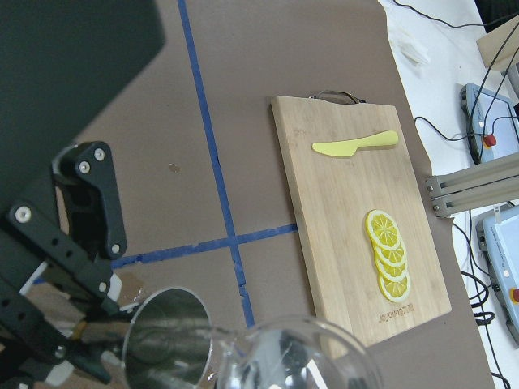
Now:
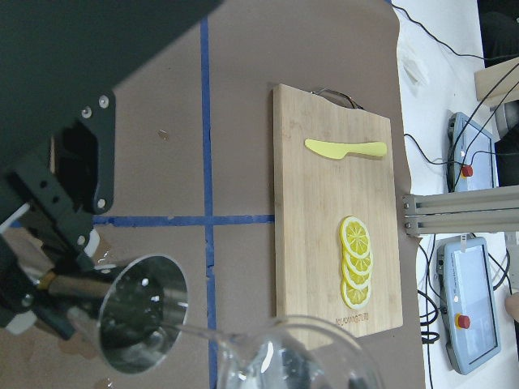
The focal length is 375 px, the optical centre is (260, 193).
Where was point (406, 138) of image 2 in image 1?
[418, 121]
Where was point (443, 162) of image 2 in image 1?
[462, 137]
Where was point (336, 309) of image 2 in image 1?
[378, 306]
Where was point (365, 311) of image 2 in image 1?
[408, 302]
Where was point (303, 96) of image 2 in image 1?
[302, 103]
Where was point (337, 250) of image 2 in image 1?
[367, 246]
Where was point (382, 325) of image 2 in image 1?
[429, 313]
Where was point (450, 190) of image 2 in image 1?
[476, 163]
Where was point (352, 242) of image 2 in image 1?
[380, 235]
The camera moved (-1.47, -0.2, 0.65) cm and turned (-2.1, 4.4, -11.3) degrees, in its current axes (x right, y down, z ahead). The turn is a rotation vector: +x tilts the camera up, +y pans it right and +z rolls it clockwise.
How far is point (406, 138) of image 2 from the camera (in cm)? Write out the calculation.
Same point in image 1: (418, 121)
Lens distortion: small
Without the rotation = (418, 121) rotated by (2.1, -4.4, 11.3) degrees = (398, 138)
Disparity in x = 398 - 406 = -8 px, too small to triangulate
Depth ≈ 87.2 cm
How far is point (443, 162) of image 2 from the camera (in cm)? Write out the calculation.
Same point in image 1: (462, 137)
Lens distortion: small
Without the rotation = (462, 137) rotated by (2.1, -4.4, 11.3) degrees = (435, 162)
Disparity in x = 435 - 443 = -8 px, too small to triangulate
Depth ≈ 95.8 cm
